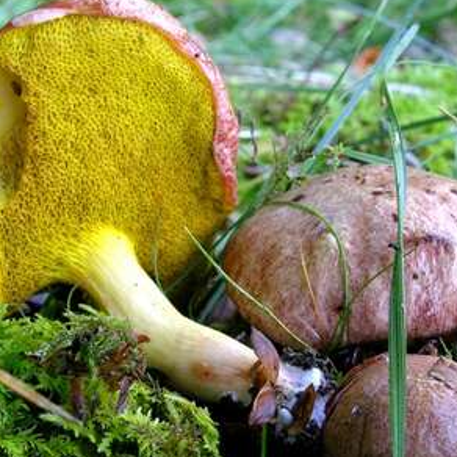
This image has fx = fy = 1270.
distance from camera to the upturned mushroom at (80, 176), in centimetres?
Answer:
33.4
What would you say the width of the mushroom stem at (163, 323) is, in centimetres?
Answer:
1.3
